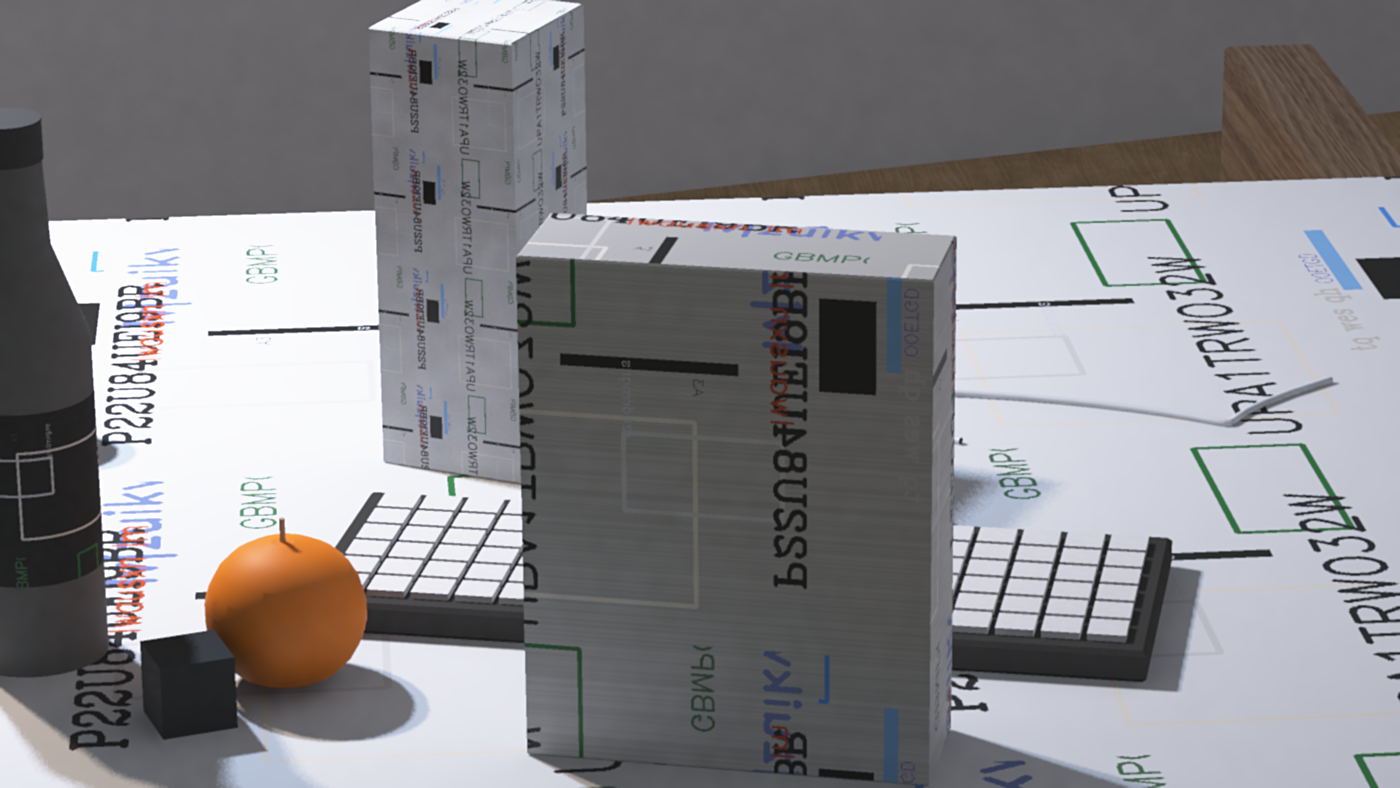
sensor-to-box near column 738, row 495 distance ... 1.7m.
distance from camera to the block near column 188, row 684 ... 1.8m.
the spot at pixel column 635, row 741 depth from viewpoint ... 1.8m.
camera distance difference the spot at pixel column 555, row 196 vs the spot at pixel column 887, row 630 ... 0.3m.
